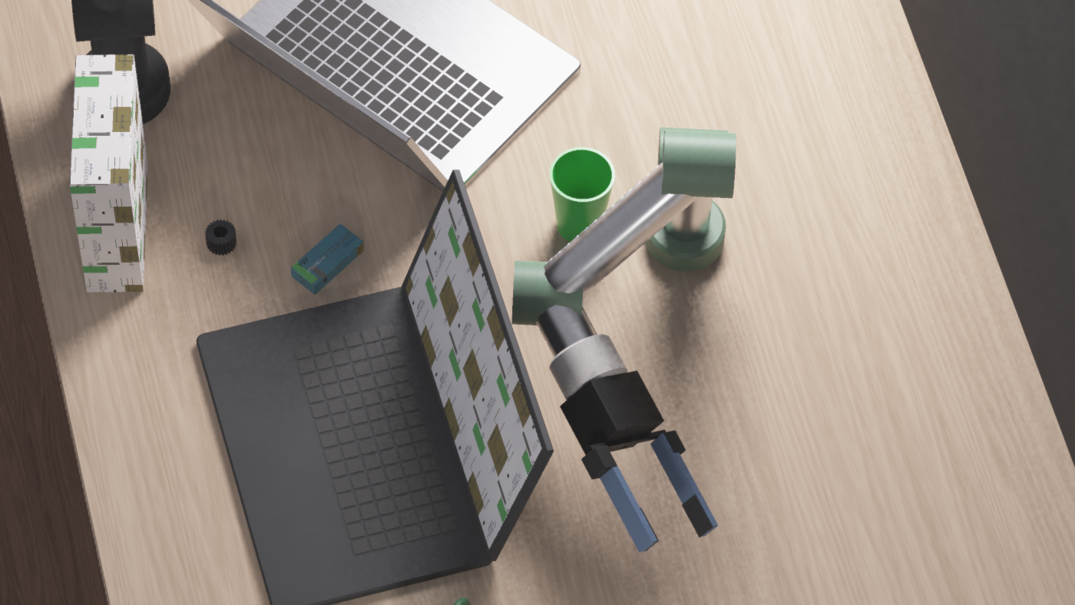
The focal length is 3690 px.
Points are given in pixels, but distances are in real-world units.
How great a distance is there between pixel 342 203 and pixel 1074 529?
2.905ft

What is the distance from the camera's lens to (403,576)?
386.7 cm

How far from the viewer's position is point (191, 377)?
4.002 metres

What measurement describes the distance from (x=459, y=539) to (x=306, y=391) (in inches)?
9.57

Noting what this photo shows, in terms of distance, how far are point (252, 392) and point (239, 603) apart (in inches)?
9.78

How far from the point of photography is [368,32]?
423.0 cm

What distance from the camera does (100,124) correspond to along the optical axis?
154.00 inches

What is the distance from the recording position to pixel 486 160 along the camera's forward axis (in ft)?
13.593

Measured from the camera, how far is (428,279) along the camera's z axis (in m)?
3.977

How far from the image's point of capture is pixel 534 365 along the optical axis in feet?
13.182

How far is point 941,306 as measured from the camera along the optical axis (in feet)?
13.345

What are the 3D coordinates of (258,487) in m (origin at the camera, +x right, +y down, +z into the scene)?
(-0.296, 0.197, 3.919)

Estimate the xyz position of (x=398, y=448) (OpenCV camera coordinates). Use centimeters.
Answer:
(-14.9, 15.6, 394.6)

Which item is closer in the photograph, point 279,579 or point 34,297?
point 279,579

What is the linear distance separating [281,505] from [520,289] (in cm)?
34.6

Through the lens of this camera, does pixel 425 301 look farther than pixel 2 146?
No

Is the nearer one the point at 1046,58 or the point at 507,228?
the point at 1046,58
